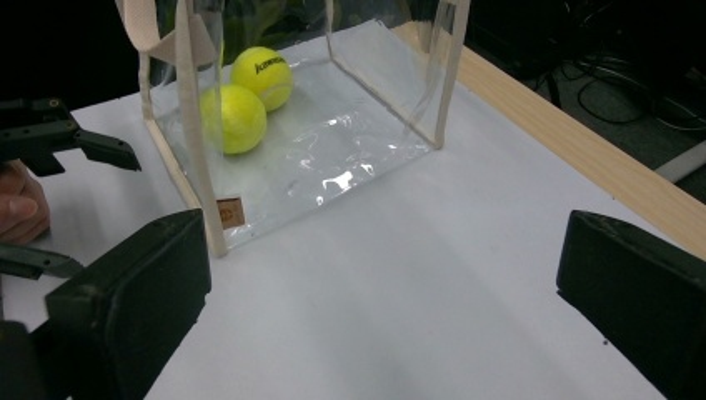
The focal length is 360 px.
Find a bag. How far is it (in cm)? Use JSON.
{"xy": [368, 54], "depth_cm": 49.0}
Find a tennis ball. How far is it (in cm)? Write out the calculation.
Pixel: (260, 72)
Edge pixels: (240, 55), (288, 94)
Span in pixels = √((288 - 240)² + (94 - 55)²) = 62 px
Physical span ≈ 6.3 cm
Depth = focal length × physical span / span in pixels = 360 × 6.3 / 62 = 36.6 cm
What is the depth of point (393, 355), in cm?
25.8
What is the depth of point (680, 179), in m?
1.201
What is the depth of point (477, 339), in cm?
26.6
